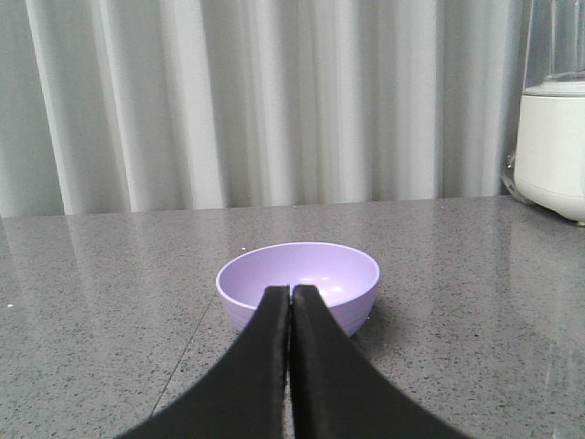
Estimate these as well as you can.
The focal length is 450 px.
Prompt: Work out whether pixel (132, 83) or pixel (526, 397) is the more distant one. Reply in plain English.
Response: Probably pixel (132, 83).

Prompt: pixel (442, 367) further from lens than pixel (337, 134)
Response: nope

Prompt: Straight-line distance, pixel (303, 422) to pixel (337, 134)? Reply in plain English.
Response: Just about 70.7 cm.

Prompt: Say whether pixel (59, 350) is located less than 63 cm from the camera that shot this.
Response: yep

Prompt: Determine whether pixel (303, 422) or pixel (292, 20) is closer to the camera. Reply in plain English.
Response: It looks like pixel (303, 422) is nearer.

